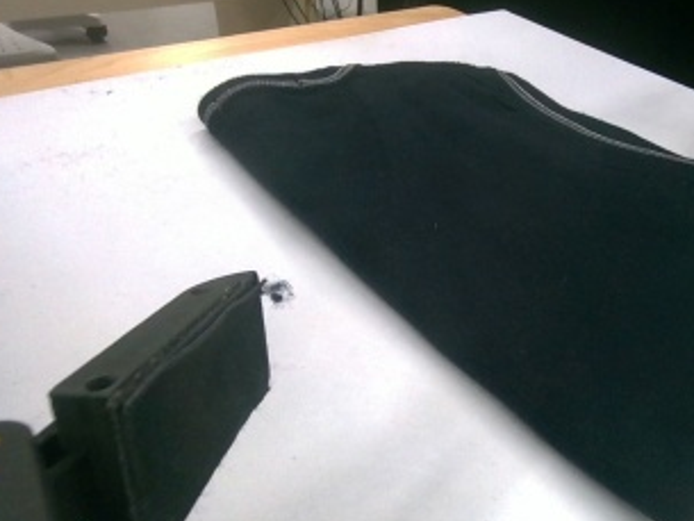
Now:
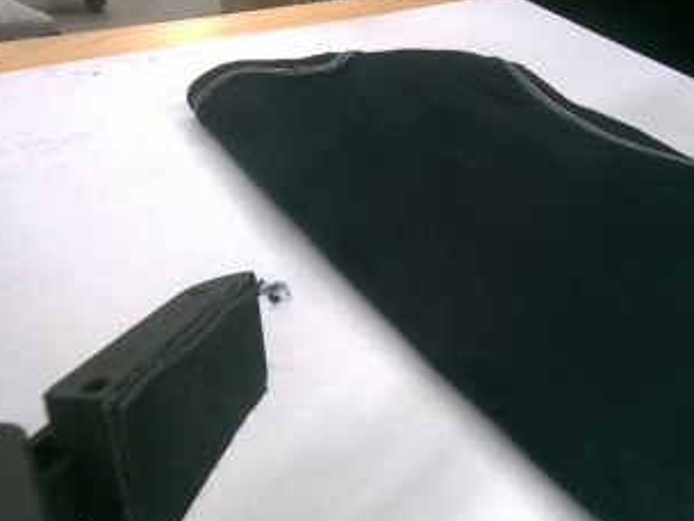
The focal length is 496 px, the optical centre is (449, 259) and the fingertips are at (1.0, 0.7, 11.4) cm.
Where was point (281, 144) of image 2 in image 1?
[289, 151]
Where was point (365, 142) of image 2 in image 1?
[368, 147]
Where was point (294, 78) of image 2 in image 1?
[299, 90]
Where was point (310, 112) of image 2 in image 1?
[315, 121]
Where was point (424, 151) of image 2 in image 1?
[424, 154]
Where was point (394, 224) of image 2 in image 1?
[398, 220]
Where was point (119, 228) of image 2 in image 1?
[137, 232]
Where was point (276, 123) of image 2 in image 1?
[283, 132]
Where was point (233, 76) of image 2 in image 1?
[241, 89]
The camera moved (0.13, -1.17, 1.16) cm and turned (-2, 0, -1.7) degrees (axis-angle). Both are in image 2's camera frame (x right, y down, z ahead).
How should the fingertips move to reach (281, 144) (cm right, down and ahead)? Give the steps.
Same point in image 1: (289, 151)
Lens distortion: small
With the camera's turn undone = (289, 151) rotated by (2, 0, 1.7) degrees = (291, 128)
Parallax in y = 128 − 144 = -16 px
Pixels from centre = 128 − 259 = -131 px
Depth = (focal length × move down − pixels from centre × move ahead) / parallax = (496 × (-1.17) − (-131) × 1.16) / (-16) = (-580.32 − (-151.96)) / (-16) = -428.36 / (-16) = 26.8 cm
Right of the camera = (x − centre x) × depth / focal length = (281 − 449) × 26.8 / 496 = -9.1 cm
Down from the camera = (y − centre y) × depth / focal length = (144 − 259) × 26.8 / 496 = -6.2 cm
From the fingertips = (right, down, depth) − fingertips = (-9.1, -6.2, 26.8) − (1.0, 0.7, 11.4) = (-10.1, -6.9, 15.4) cm
Is that point where the fingertips would close? no
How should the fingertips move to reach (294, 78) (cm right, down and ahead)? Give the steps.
Same point in image 1: (299, 90)
Lens distortion: small
With the camera's turn undone = (299, 90) rotated by (2, 0, 1.7) degrees = (302, 66)
Parallax in y = 66 − 78 = -12 px
Pixels from centre = 66 − 259 = -193 px
Depth = (focal length × move down − pixels from centre × move ahead) / parallax = (496 × (-1.17) − (-193) × 1.16) / (-12) = (-580.32 − (-223.88)) / (-12) = -356.44 / (-12) = 29.7 cm
Right of the camera = (x − centre x) × depth / focal length = (294 − 449) × 29.7 / 496 = -9.3 cm
Down from the camera = (y − centre y) × depth / focal length = (78 − 259) × 29.7 / 496 = -10.8 cm
From the fingertips = (right, down, depth) − fingertips = (-9.3, -10.8, 29.7) − (1.0, 0.7, 11.4) = (-10.3, -11.5, 18.3) cm
Is that point where the fingertips would close? no
